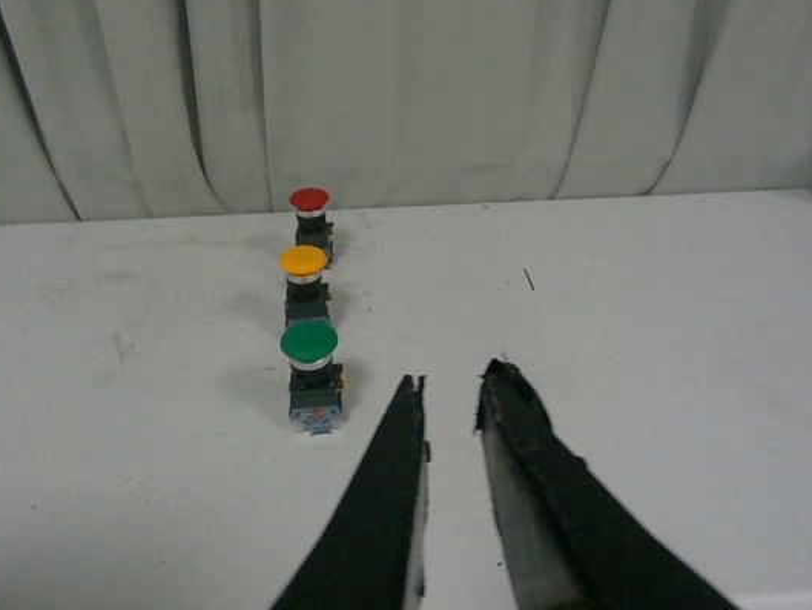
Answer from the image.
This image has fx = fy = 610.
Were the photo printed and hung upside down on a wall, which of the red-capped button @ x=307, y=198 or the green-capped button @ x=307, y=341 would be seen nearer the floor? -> the red-capped button
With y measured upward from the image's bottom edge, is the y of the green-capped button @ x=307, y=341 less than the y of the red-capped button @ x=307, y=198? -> yes
